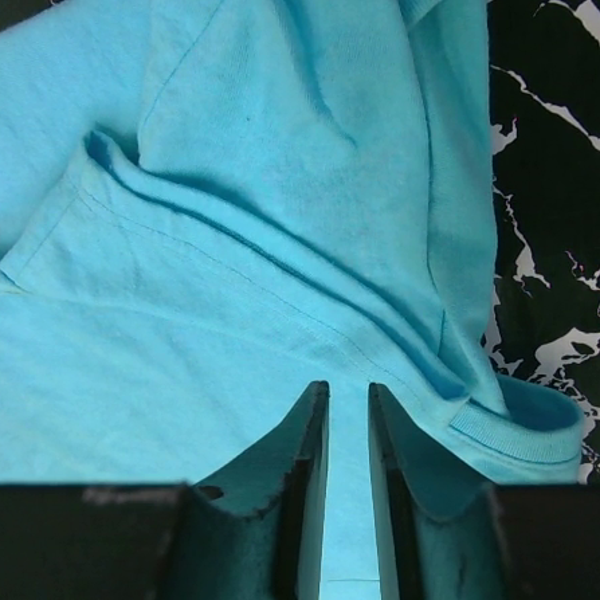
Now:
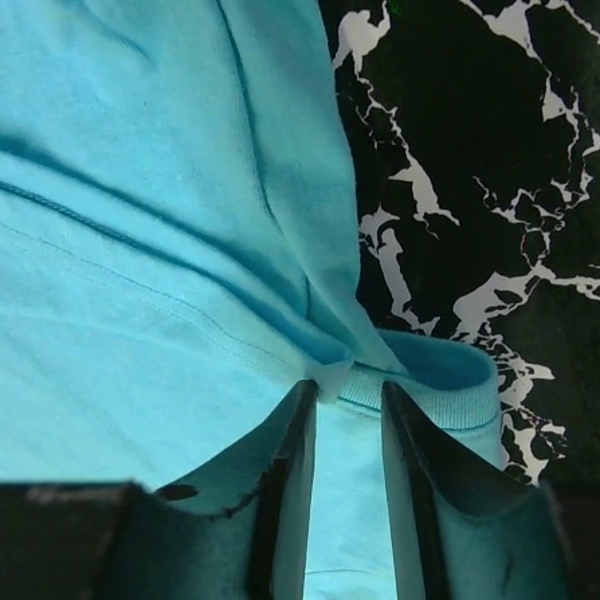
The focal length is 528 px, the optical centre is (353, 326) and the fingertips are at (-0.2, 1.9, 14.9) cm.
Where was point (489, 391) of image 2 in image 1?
[575, 433]
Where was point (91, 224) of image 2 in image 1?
[274, 260]
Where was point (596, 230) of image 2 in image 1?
out of view
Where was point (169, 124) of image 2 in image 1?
[357, 194]
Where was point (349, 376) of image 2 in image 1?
[461, 409]
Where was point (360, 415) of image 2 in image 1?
[462, 442]
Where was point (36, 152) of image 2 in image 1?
[246, 202]
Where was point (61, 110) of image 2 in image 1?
[273, 175]
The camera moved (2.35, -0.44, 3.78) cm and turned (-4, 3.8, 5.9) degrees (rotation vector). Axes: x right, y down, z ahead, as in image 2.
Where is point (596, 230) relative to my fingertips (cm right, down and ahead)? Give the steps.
Match in image 1: out of view, so can't triangulate
Depth ≈ 13.7 cm
Right of the camera = (x - centre x) · depth / focal length = (596 - 353) · 13.7 / 528 = 6.3 cm
Down from the camera = (y - centre y) · depth / focal length = (230 - 326) · 13.7 / 528 = -2.5 cm
From the fingertips = (right, down, depth) - fingertips = (6.3, -2.5, 13.7) - (-0.2, 1.9, 14.9) = (6.5, -4.4, -1.2) cm
Would closing now pinch that exact spot? no
